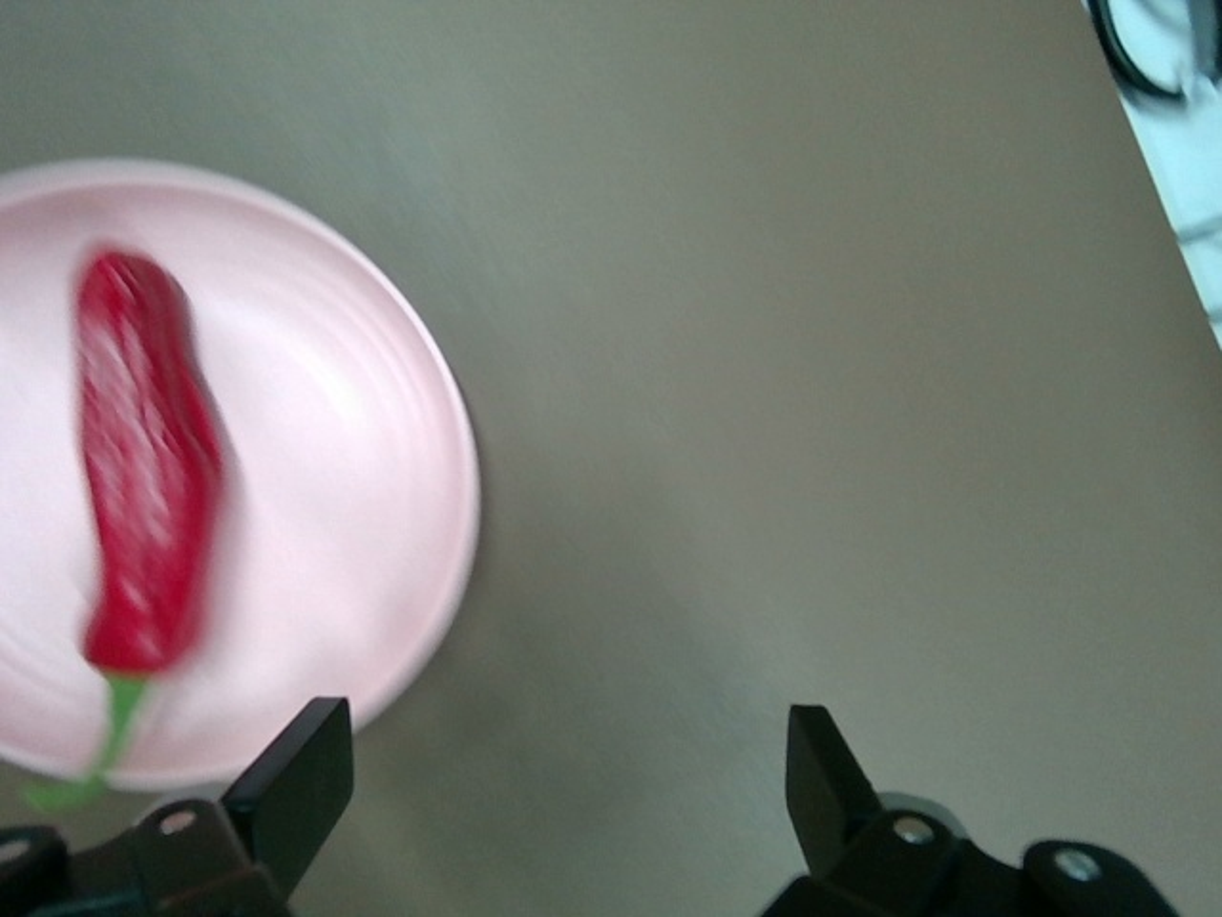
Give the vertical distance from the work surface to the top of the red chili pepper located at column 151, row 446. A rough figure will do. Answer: around 41 mm
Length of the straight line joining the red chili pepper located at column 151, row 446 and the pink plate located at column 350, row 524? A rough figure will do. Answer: around 68 mm
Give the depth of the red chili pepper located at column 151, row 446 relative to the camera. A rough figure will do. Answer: around 226 mm
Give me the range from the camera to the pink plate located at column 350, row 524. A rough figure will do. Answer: around 267 mm
